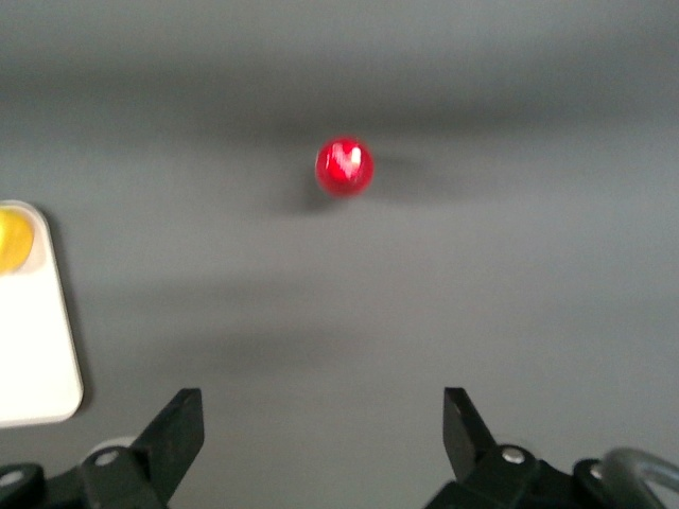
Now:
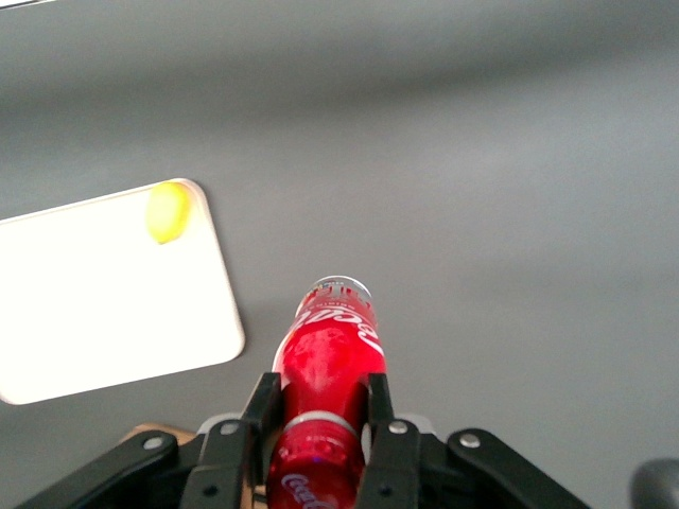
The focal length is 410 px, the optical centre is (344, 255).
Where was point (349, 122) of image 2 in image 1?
[224, 161]
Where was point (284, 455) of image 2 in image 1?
moved
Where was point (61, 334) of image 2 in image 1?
out of view
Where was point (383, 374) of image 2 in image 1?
on the gripper
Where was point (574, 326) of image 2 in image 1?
hidden
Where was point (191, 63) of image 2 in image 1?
[41, 67]
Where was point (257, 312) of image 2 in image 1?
[101, 364]
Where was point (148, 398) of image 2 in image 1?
out of view
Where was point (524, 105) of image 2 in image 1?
[429, 166]
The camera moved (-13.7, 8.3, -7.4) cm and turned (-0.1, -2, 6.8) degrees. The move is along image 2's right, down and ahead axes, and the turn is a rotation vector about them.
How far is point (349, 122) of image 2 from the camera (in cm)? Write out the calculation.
In image 1: (224, 161)
Lens distortion: small
With the camera's turn undone = (224, 161) rotated by (0.1, 2, -6.8) degrees = (229, 175)
Parallax in x = 229 - 349 = -120 px
Pixels from centre = 229 - 344 = -115 px
Depth = (focal length * move right - pixels from centre * move ahead) / parallax = (410 * (-13.7) - (-115) * (-7.4)) / (-120) = (-5617 - 851) / (-120) = -6468 / (-120) = 53.9 cm
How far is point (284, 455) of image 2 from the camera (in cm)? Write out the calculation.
In image 1: it moved, so can't triangulate
Estimated depth ~ 11.6 cm
